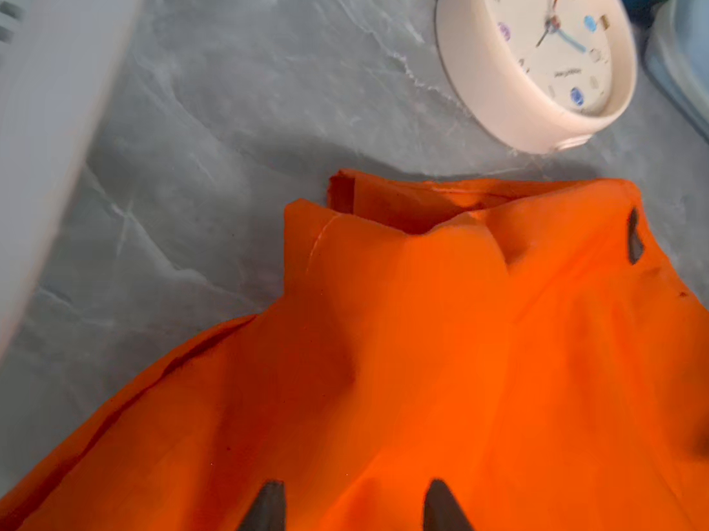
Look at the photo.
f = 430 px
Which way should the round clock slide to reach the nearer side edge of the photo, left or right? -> right
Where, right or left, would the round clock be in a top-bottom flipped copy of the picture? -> right
